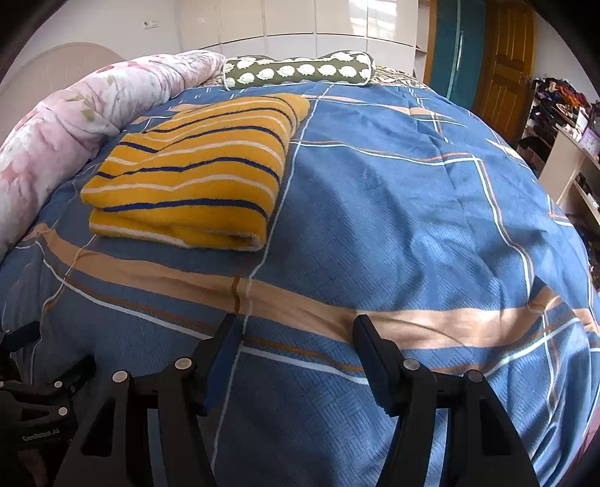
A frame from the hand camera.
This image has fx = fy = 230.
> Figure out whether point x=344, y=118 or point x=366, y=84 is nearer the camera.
Point x=344, y=118
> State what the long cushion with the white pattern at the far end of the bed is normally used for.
Resting or supporting the head
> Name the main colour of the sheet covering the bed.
Blue
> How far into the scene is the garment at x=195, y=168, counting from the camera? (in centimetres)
15.7 centimeters
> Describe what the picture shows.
A folded yellow striped cloth lies on a bed with a blue sheet, with a pink floral bedcover to the left, a green and white patterned cushion at the far end, and black gripper fingers in the foreground.
